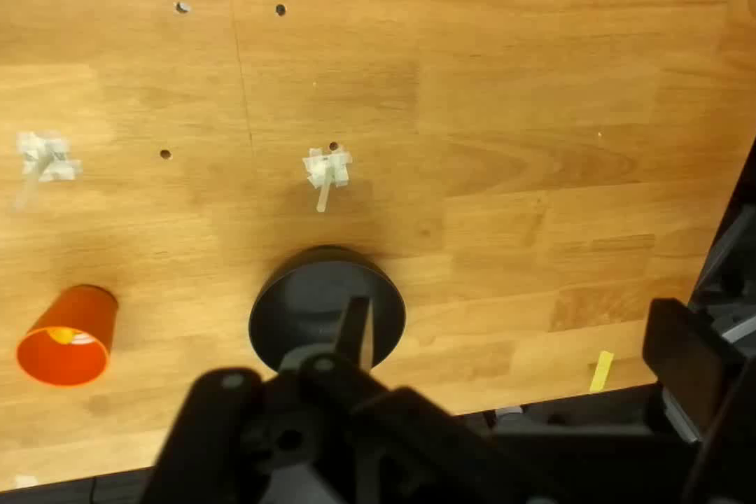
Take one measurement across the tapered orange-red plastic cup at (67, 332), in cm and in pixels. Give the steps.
Physical span ≈ 7.5 cm
Opposite edges: (44, 313), (106, 365)
Apparent span = sqrt((106 - 44)^2 + (365 - 313)^2) = 81 px
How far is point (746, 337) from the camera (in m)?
1.23
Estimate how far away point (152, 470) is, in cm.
8.4
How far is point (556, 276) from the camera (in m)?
0.68
